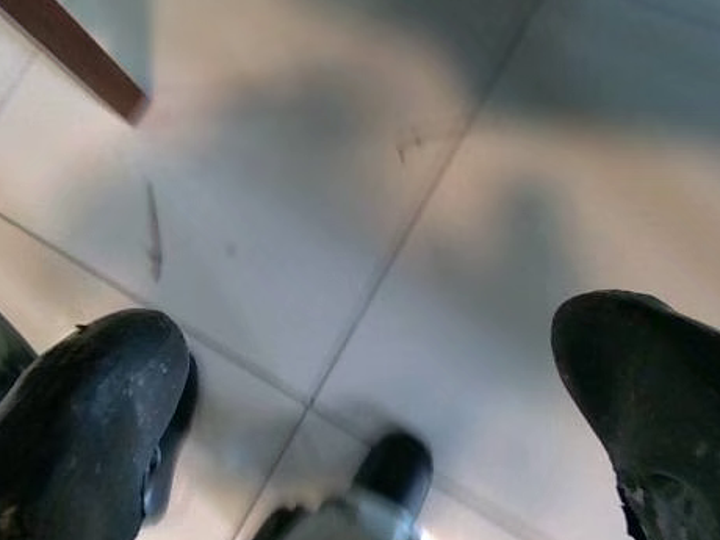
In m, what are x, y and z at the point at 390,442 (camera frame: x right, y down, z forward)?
(0.028, 0.164, 0.604)

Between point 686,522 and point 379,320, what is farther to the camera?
point 379,320

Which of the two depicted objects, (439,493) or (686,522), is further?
(439,493)

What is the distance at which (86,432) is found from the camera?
0.068 m

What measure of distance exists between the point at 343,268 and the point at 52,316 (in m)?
0.328

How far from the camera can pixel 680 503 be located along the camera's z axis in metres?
0.073

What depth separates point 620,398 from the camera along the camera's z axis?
0.086 metres

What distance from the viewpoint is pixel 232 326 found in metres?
0.656

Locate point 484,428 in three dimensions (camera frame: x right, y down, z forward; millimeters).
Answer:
(116, 149, 602)

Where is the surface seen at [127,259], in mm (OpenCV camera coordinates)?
(-258, -12, 683)

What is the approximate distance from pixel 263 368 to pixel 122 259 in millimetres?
204

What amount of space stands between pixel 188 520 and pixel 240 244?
11.25 inches

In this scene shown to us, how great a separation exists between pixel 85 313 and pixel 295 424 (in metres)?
0.267

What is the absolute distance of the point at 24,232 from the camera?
0.721 meters

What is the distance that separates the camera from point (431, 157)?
26.43 inches

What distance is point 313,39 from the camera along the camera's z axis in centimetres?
78.0

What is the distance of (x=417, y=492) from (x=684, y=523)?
1.745 feet

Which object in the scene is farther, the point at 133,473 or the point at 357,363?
the point at 357,363

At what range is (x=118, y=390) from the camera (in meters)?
0.075

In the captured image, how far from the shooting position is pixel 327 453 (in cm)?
61.6

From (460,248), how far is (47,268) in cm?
45.7
